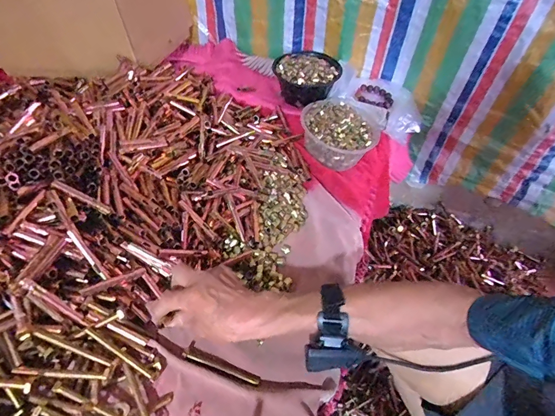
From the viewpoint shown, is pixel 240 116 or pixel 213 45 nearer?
pixel 240 116

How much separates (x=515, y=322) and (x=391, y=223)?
0.835 m

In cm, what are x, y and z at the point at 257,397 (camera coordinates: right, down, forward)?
(-2.4, 22.8, 43.9)

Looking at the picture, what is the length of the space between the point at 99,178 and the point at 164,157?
13.0 cm

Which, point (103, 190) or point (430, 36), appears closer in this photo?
point (103, 190)

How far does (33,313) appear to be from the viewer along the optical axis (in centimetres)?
45.6

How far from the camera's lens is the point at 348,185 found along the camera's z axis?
71.5 cm

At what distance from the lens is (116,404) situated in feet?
1.443

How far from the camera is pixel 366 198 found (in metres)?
0.721

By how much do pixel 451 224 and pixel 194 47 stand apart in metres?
0.970

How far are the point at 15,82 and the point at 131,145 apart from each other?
47.1cm

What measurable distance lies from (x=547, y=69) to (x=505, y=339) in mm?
798

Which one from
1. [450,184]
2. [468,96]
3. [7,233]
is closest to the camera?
[7,233]

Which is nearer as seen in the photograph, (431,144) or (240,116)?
(240,116)

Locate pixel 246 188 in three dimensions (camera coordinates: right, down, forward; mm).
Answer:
(-57, -35, 661)

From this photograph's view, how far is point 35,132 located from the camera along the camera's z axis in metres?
0.573

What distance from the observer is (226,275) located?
1.542ft

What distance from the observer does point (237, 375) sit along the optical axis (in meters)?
0.466

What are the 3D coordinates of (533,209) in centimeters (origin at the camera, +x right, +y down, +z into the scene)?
(72.7, 0.5, 103.3)

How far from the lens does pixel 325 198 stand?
2.292 ft

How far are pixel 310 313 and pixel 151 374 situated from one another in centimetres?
21.5

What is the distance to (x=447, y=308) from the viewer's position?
392mm

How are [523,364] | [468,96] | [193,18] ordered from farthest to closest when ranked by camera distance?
[193,18]
[468,96]
[523,364]
